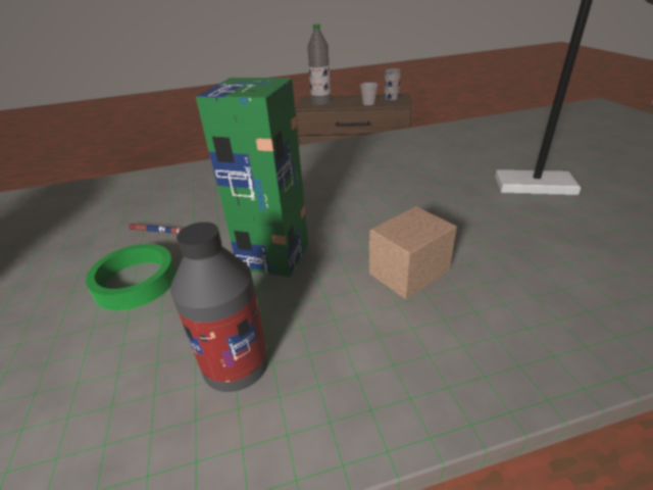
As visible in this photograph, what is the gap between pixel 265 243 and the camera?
45.3cm

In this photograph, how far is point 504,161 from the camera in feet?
2.29

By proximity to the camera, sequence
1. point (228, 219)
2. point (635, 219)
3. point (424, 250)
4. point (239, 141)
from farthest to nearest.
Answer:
point (635, 219) → point (228, 219) → point (424, 250) → point (239, 141)

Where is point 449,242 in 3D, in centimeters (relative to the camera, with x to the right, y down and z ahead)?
(13.6, -0.3, 43.8)

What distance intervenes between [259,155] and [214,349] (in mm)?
186

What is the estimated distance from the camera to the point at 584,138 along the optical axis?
0.76 metres

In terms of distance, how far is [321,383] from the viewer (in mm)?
355

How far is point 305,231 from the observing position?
509 mm

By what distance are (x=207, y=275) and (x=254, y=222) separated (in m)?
0.16

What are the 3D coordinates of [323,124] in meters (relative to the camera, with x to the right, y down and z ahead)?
(-0.011, -0.533, 1.751)

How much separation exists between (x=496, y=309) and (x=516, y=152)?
0.42 meters

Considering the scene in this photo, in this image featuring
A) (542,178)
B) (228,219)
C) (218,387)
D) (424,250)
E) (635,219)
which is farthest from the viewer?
(542,178)

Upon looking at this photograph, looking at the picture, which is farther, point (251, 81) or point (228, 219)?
point (228, 219)

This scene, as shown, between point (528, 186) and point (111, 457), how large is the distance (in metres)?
0.61

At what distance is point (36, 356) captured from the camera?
397 mm

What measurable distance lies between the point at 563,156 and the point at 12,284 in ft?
2.82

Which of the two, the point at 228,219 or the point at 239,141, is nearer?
the point at 239,141

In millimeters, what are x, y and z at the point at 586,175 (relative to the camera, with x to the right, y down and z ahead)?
(420, -113, 641)

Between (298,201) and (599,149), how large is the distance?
0.59 m

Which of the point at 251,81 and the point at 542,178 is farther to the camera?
the point at 542,178

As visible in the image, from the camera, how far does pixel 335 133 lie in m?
1.77

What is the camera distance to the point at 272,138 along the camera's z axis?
14.85 inches

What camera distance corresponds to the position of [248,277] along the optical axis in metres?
0.31
